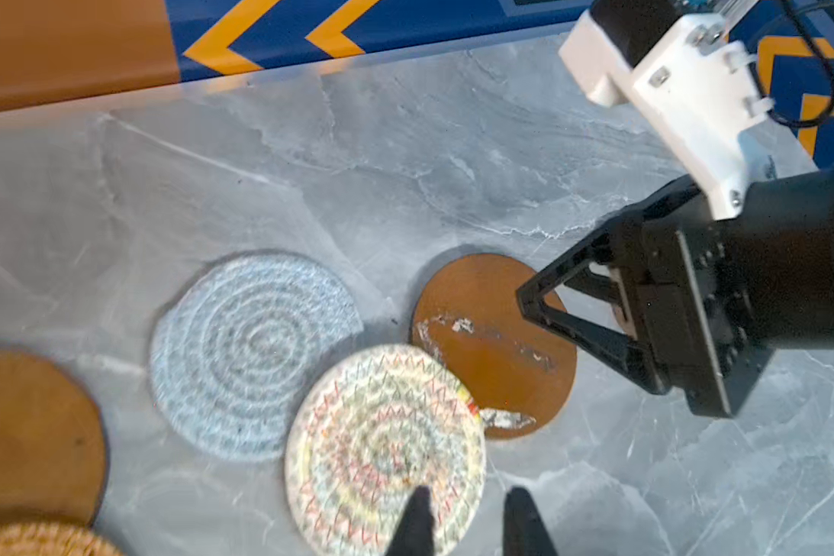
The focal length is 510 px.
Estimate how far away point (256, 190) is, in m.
0.32
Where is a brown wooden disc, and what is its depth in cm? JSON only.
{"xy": [510, 360], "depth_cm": 31.8}
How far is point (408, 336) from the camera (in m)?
0.32
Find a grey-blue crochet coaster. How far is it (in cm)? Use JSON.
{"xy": [246, 337], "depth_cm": 28.3}
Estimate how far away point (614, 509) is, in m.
0.31
